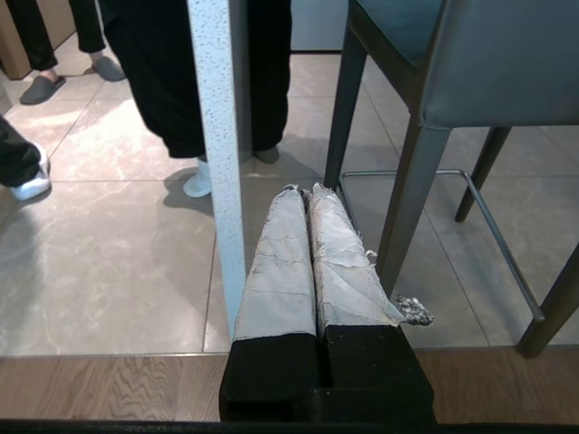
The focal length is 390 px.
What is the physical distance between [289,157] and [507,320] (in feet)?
2.603

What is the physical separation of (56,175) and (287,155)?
2.506 feet

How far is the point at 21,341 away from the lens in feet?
2.596

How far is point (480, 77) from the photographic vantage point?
1.355ft

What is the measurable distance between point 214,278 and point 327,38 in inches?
62.56

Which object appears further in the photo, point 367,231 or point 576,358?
point 367,231

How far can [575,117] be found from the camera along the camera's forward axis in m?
0.456

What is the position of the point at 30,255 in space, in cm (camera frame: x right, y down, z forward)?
(-67.0, 10.0, 96.7)

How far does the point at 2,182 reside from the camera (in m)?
1.084

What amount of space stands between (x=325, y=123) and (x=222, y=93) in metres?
1.135

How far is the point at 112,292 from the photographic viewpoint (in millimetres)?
892

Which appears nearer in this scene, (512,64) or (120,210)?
(512,64)

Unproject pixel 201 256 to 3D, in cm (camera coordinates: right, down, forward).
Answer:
(-22.7, 10.1, 98.9)

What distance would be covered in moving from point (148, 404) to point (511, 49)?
0.772 metres

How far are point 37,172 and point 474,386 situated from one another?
1.258m

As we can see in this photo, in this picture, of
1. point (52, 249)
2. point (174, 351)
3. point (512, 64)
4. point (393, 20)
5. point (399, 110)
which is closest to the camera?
point (512, 64)

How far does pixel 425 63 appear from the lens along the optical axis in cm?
42.7

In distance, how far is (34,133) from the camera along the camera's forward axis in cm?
143.4

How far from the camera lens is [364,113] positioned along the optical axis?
1.603m

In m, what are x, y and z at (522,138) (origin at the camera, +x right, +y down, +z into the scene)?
(0.859, -0.291, 1.489)

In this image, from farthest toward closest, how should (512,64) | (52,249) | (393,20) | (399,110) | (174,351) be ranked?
(399,110), (52,249), (174,351), (393,20), (512,64)

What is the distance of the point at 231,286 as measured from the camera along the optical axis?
67.9 centimetres

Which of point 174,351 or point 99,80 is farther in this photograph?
point 99,80
